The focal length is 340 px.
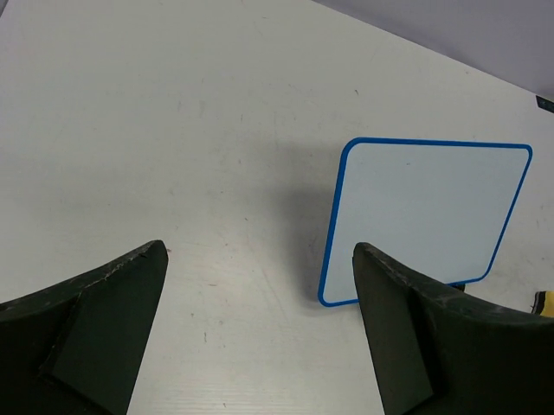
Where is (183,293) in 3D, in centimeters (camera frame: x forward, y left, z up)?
(39.1, 10.1, -9.6)

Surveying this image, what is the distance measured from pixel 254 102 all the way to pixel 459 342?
18.80 inches

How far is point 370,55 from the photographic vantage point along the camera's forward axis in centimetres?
61.6

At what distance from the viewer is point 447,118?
640 mm

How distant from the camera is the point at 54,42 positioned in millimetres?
425

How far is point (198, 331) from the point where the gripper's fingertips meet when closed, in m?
0.276

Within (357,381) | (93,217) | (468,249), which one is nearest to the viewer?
(93,217)

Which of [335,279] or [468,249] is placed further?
[468,249]

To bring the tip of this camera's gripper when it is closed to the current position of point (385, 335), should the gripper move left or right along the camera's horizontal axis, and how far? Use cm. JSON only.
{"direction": "right", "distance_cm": 4.2}

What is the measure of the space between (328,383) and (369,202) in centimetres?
22.9

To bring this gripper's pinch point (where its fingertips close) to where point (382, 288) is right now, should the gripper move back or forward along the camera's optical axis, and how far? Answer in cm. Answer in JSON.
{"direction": "back", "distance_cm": 3.9}

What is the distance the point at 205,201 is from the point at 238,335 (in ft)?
0.552

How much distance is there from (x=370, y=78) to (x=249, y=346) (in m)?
0.488

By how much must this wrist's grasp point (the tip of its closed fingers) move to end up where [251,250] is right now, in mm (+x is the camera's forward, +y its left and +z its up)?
(285, 19, -34)

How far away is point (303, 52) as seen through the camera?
0.564m

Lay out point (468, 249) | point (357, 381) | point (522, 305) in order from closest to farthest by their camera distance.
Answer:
1. point (357, 381)
2. point (468, 249)
3. point (522, 305)

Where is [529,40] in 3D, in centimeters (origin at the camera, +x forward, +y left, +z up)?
(65.3, -50.2, 33.1)

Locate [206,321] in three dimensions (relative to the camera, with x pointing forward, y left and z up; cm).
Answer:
(39.1, 7.4, -12.8)

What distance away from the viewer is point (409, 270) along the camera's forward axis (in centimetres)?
10.8

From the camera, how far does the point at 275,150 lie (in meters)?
0.491

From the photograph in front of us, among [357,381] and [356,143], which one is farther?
[357,381]

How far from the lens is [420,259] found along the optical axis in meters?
0.455

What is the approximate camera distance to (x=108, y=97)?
0.428 meters

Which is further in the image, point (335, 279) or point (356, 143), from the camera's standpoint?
point (335, 279)

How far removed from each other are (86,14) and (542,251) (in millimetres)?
841

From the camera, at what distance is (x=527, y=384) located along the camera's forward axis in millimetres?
53

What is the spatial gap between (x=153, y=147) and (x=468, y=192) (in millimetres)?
406
